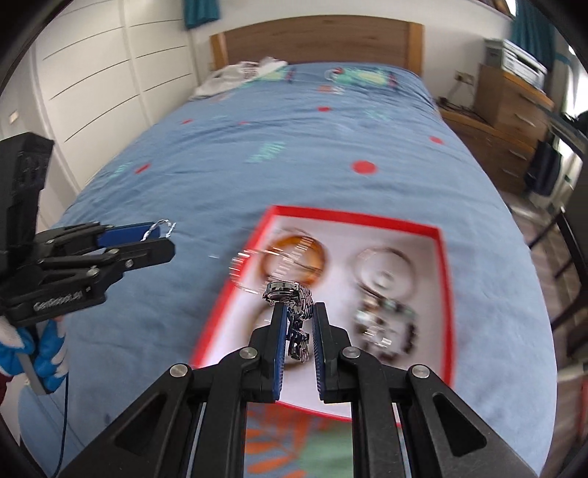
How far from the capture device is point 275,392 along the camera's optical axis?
61 millimetres

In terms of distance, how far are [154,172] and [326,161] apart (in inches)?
15.76

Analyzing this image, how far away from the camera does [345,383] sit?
0.064m

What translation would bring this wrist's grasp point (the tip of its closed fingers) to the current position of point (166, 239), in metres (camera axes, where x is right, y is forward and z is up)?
(-0.093, 0.008, 0.044)

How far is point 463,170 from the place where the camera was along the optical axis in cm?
37.6

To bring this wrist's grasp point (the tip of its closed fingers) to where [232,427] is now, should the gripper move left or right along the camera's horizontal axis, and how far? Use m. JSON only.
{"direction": "left", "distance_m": 0.017}

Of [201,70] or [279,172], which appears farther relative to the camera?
[201,70]

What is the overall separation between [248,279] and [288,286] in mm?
118

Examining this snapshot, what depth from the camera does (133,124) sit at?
1028 mm

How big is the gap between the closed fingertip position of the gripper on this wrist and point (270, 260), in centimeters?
13.5

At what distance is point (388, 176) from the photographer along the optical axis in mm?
349

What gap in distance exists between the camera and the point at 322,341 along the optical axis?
0.082m

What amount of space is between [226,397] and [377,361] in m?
0.051

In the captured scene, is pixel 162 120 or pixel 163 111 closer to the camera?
pixel 162 120

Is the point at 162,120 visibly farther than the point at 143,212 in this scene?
Yes

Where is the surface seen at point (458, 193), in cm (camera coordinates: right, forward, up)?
(27.7, 31.3, 9.9)

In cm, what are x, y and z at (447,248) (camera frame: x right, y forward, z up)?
(18.5, 24.0, 0.2)

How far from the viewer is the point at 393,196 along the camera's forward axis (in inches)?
12.21

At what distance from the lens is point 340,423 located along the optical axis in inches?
5.59

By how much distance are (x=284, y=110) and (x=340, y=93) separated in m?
0.341

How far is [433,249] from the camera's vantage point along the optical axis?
226mm

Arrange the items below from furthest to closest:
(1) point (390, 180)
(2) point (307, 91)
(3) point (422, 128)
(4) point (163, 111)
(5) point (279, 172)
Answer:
(4) point (163, 111) > (2) point (307, 91) > (3) point (422, 128) > (5) point (279, 172) > (1) point (390, 180)

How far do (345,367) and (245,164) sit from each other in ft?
1.352

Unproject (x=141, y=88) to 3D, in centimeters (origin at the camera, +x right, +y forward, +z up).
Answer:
(-108.8, 95.7, 111.4)

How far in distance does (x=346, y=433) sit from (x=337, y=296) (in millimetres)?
134

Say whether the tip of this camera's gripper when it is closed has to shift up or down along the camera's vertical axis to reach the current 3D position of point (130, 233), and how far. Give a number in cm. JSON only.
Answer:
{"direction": "up", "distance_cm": 5.0}

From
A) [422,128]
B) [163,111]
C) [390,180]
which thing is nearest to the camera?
[390,180]
